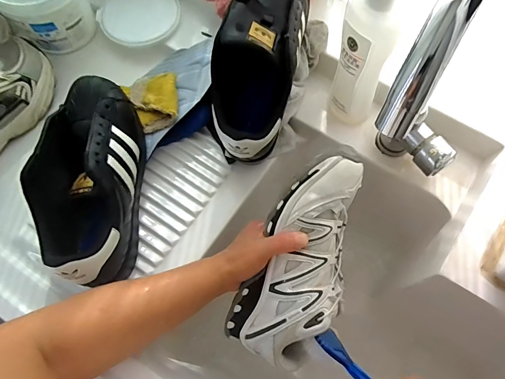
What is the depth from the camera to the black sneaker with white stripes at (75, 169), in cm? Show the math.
Edges: (94, 75), (77, 284)
Physical span across the line of sight ~ 25.4 cm
Apparent span = sqrt((94 - 77)**2 + (284 - 75)**2) = 210 px
Focal length ~ 350 px
Depth = focal length * physical span / apparent span = 350 * 25.4 / 210 = 42.3 cm
